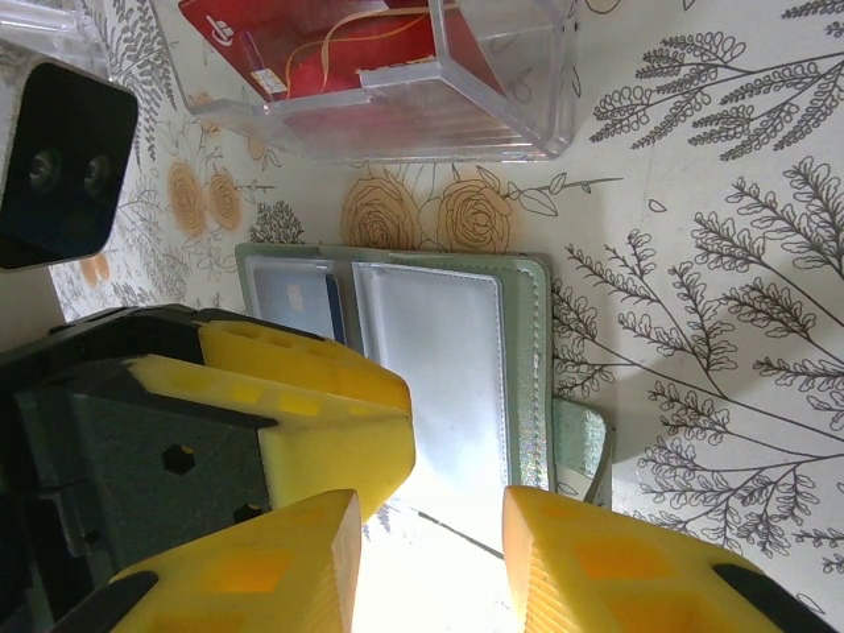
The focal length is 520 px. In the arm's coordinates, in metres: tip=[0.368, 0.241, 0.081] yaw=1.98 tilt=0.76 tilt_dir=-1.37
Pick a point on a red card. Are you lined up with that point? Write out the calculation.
Red card: pixel (330, 46)
Where the gripper would land if lowered straight down: (596, 390)
Offset right in the picture ≈ -0.059 m
Offset up in the picture ≈ 0.089 m
Picture right, in the arm's axes = (cos(yaw), sin(yaw)) = (cos(1.98), sin(1.98)) = (-0.398, 0.917)
Picture up, in the arm's axes = (-sin(yaw), cos(yaw)) = (-0.917, -0.398)
Move = offset right · picture right + offset up · picture up = -0.059 · (-0.398, 0.917) + 0.089 · (-0.917, -0.398) = (-0.058, -0.090) m
New position = tip + move = (0.368, 0.241) + (-0.058, -0.090) = (0.310, 0.151) m
Length of the move = √((-0.058)² + (-0.090)²) = 0.107 m
Lined up (within 0.02 m)? 0.107 ≥ 0.02, so no
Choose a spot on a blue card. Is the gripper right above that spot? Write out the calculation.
Blue card: pixel (297, 301)
Where the gripper would land if lowered straight down: (596, 390)
Offset right in the picture ≈ -0.119 m
Offset up in the picture ≈ 0.008 m
Picture right, in the arm's axes = (cos(yaw), sin(yaw)) = (cos(1.98), sin(1.98)) = (-0.398, 0.917)
Picture up, in the arm's axes = (-sin(yaw), cos(yaw)) = (-0.917, -0.398)
Move = offset right · picture right + offset up · picture up = -0.119 · (-0.398, 0.917) + 0.008 · (-0.917, -0.398) = (0.040, -0.112) m
New position = tip + move = (0.368, 0.241) + (0.040, -0.112) = (0.408, 0.129) m
Length of the move = √(0.040² + (-0.112)²) = 0.119 m
Lined up (within 0.02 m)? 0.119 ≥ 0.02, so no
